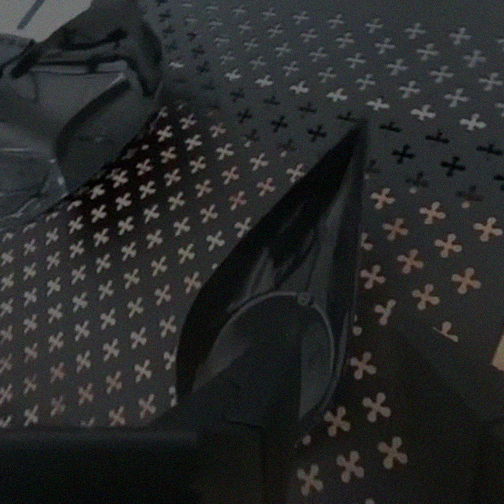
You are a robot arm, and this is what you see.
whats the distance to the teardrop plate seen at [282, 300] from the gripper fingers Something like 0.03 meters.
